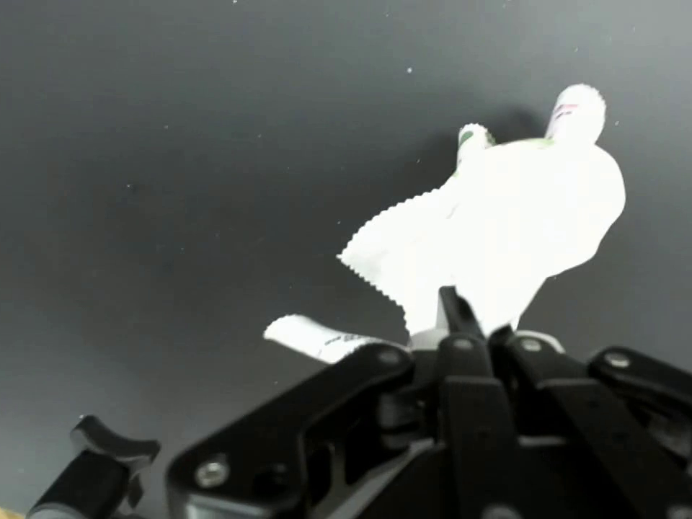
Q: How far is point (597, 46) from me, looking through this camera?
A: About 0.332 m.
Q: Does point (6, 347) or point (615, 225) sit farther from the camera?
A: Point (6, 347).
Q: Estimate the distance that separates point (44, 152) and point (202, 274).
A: About 0.138 m.
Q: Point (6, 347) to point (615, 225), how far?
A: About 0.486 m.
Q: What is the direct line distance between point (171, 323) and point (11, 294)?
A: About 0.127 m.
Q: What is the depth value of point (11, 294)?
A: About 0.430 m.
